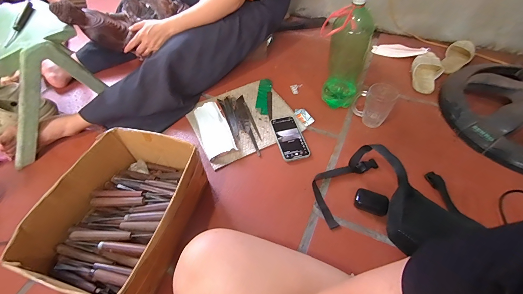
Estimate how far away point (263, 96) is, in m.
0.865
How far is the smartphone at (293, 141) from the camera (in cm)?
75.7
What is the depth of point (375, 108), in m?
0.730
